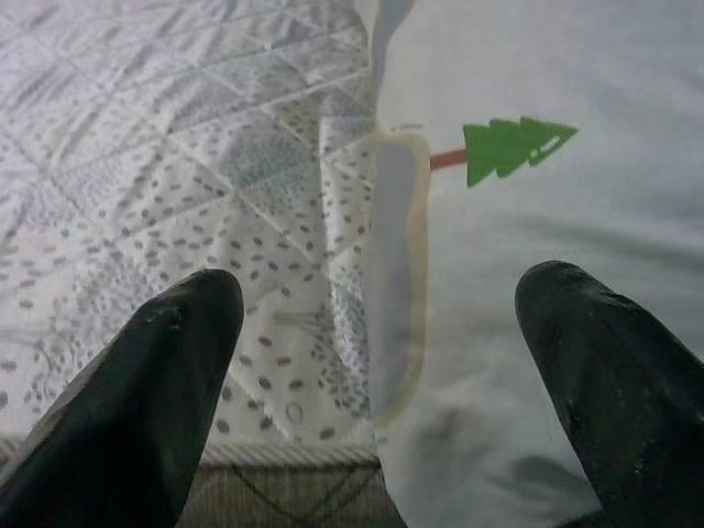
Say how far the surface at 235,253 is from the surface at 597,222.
approx. 230 millimeters

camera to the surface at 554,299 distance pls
approx. 88 millimeters

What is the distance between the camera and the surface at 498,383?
approx. 165 millimeters

